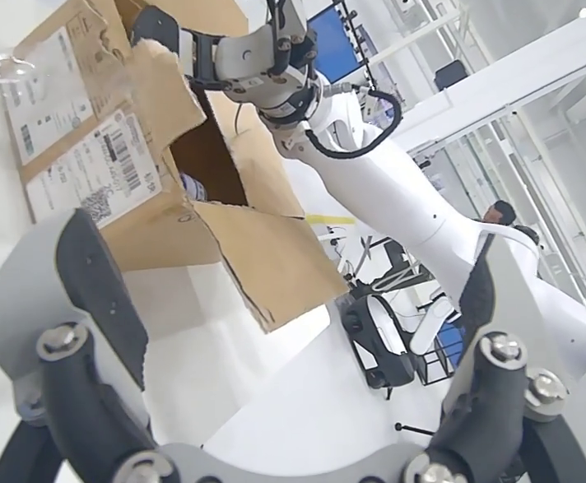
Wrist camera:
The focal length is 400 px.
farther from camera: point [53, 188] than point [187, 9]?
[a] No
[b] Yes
[a]
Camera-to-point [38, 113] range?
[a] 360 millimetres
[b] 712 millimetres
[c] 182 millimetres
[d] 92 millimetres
[a]
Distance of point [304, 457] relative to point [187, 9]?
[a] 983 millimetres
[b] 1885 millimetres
[b]
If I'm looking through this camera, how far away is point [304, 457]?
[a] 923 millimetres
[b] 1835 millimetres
[b]
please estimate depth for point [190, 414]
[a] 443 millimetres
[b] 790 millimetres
[a]
